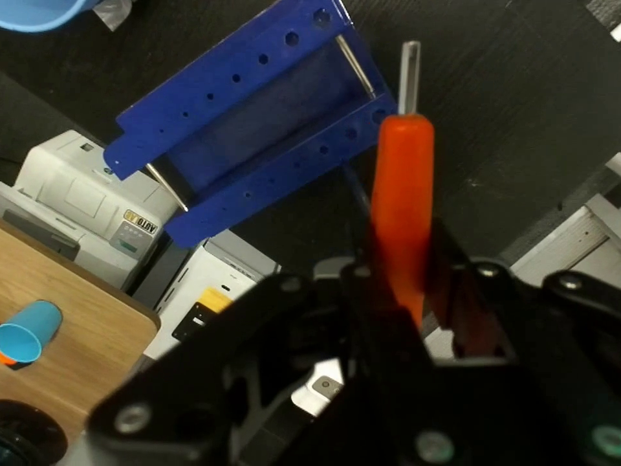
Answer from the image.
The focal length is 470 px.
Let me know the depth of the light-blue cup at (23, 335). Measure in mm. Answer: approximately 789 millimetres
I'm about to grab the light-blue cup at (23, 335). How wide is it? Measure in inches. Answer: approximately 2.8 inches
